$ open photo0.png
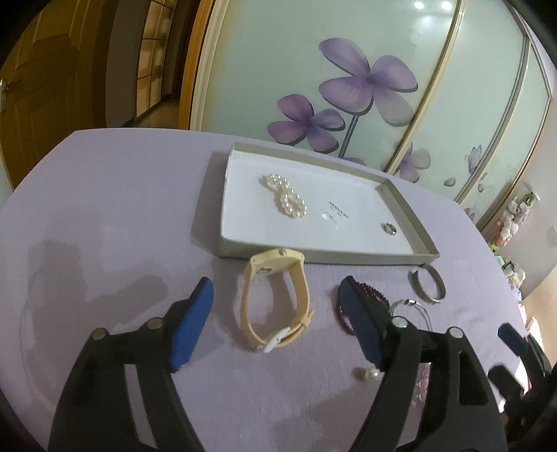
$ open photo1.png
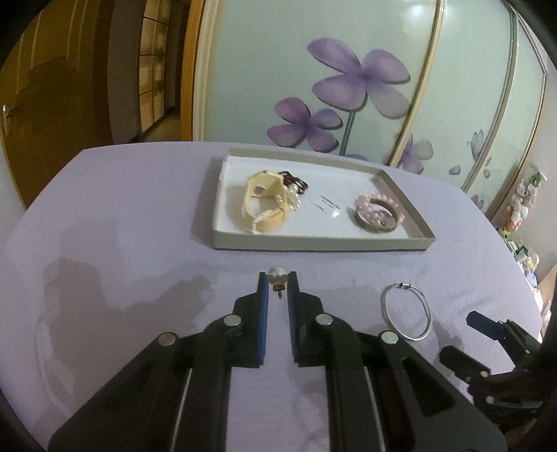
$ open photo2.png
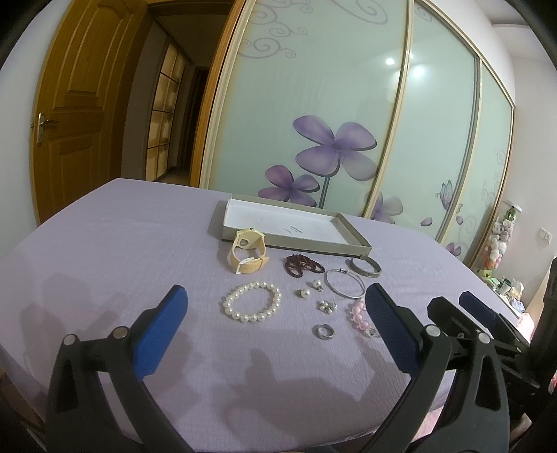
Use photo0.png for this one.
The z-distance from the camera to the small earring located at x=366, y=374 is 13.7 cm.
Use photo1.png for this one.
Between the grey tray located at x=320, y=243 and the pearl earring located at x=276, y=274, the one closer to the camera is the pearl earring.
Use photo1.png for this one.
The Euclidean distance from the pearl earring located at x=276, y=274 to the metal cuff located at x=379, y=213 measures 23.5 cm.
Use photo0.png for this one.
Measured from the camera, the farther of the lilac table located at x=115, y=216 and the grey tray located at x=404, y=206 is the grey tray.
